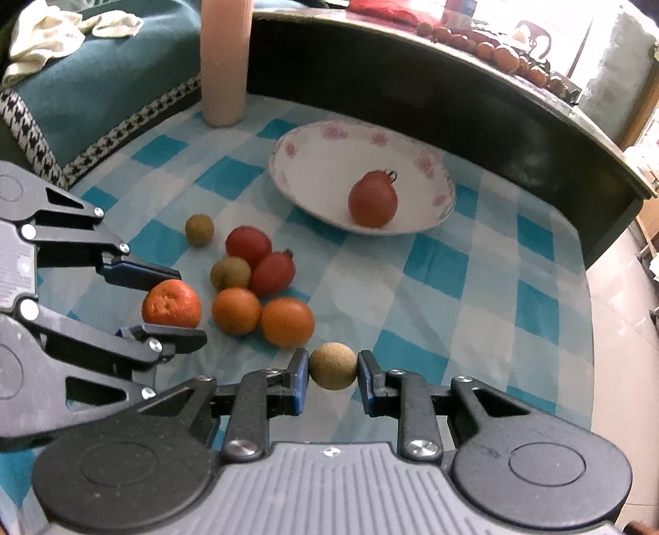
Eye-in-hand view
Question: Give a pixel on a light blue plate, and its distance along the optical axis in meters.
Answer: No light blue plate in this image.

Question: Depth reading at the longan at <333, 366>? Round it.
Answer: 0.14 m.

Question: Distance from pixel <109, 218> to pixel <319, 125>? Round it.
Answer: 0.24 m.

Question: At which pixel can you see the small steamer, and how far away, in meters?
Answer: Not in this picture.

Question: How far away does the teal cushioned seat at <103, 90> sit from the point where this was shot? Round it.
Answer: 0.22 m.

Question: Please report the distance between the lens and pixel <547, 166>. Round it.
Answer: 0.30 m.

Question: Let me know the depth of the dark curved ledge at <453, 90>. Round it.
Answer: 0.29 m.

